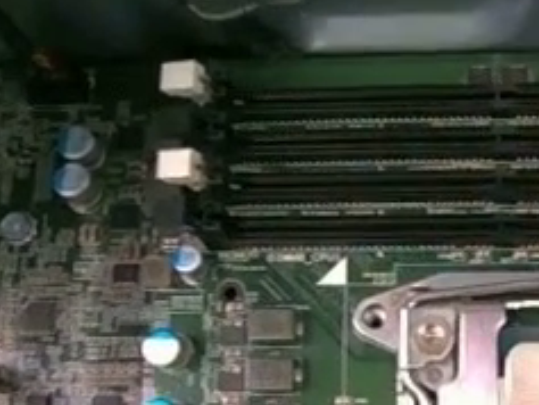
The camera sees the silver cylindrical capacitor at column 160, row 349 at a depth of 19.0 cm.
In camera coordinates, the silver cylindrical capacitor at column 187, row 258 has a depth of 19.3 cm.
